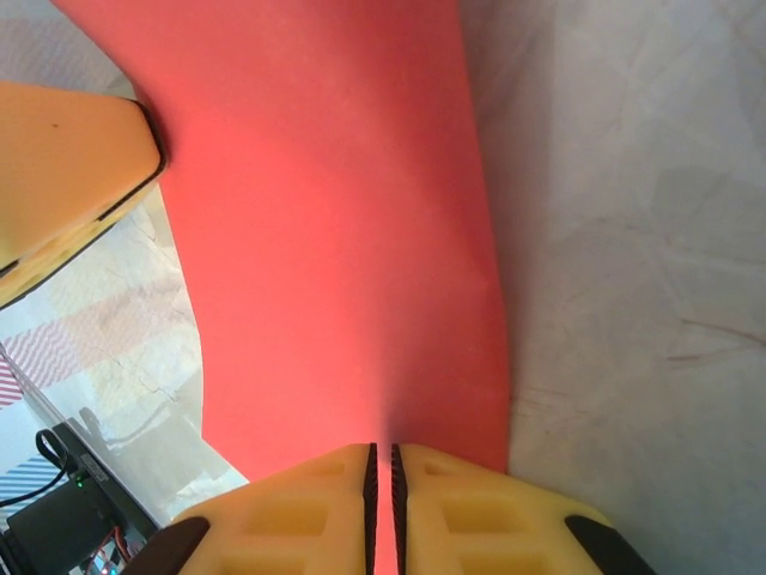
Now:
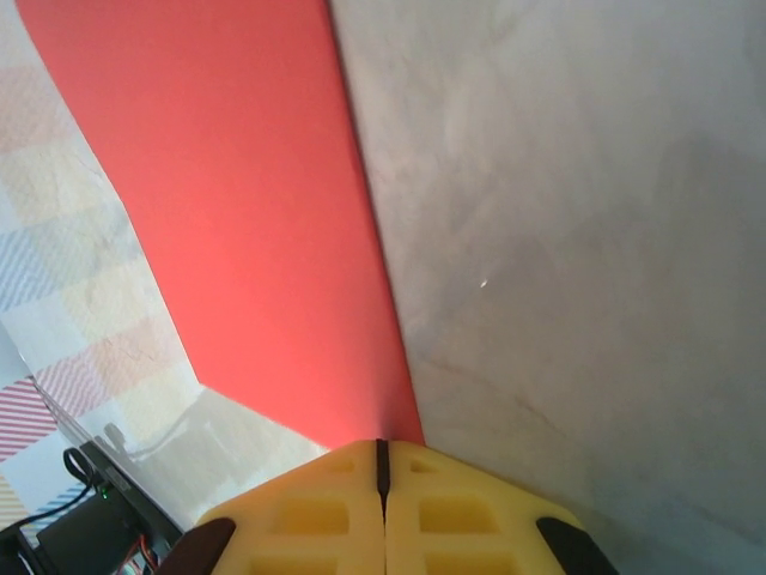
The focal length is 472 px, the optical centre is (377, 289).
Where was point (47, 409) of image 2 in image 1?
[13, 377]
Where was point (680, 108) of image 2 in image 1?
out of view
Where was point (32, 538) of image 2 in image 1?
[2, 523]
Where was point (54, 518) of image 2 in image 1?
[26, 503]
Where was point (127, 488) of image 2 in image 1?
[104, 478]
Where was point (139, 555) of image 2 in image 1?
[113, 546]
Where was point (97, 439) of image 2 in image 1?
[71, 421]
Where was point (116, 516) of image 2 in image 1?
[91, 506]
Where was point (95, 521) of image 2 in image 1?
[69, 510]
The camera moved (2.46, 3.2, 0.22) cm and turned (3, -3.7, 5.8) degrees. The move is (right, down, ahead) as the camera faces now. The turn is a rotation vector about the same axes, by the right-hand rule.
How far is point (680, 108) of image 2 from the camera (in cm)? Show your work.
Match in image 1: out of view, so can't triangulate
Depth ≈ 3.9 cm
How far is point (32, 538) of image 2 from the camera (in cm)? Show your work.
Match in image 1: (2, 523)
Lens distortion: small
Without the rotation = (2, 523) rotated by (-3, 3.7, -5.8) degrees = (65, 578)
Disparity in y = 578 - 538 = 40 px
Pixels from centre = 578 - 289 = 289 px
Depth = (focal length × move down - pixels from centre × move ahead) / disparity = (472 × 3.2 - 289 × 0.22) / 40 = (1510.4 - 63.58) / 40 = 1446.82 / 40 = 36.2 cm
